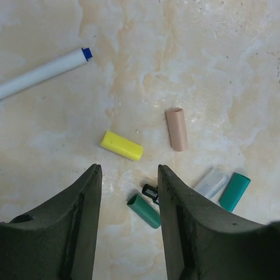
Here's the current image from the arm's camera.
- how far r the fingers from the peach cap at (177,129)
Measure in centimetres.
- 6 centimetres
- Which is closer to your fingertips, the small black cap at (150,191) or the pale grey cap at (211,183)?
- the small black cap
- Is the blue-ended white pen at (15,84) on the gripper's line, within 3 centimetres? True or false?
- false
